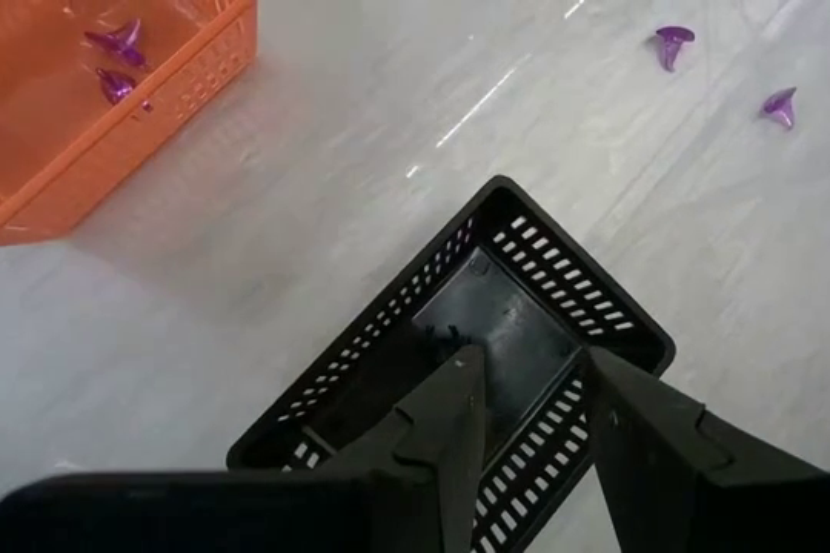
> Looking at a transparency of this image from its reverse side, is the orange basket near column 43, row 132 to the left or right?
Right.
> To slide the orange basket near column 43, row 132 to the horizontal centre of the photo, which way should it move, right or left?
Right.
